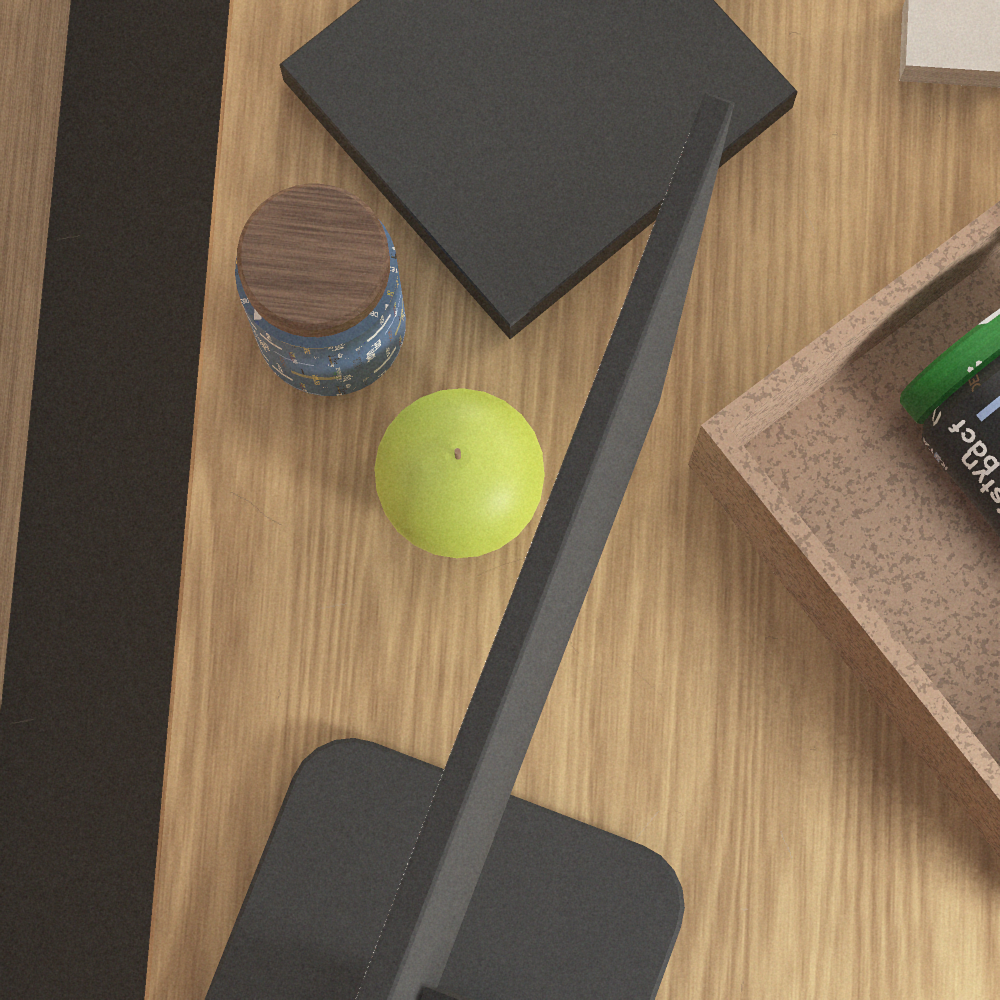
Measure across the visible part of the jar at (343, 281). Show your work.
Actual size ≈ 6.3 cm
Edges: (246, 314), (397, 264)
Apparent size = √((397 − 246)² + (314 − 264)²) = 159 px
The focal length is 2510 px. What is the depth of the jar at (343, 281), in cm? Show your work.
Distance from the camera = focal length × actual size / apparent size = 2510 × 6.3 / 159 = 99.5 cm
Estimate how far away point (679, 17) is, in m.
1.081
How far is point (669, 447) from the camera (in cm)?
106.6
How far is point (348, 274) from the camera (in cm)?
97.2
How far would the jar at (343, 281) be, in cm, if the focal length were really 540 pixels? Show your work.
Distance from the camera = focal length × actual size / apparent size = 540 × 6.3 / 159 = 21.4 cm
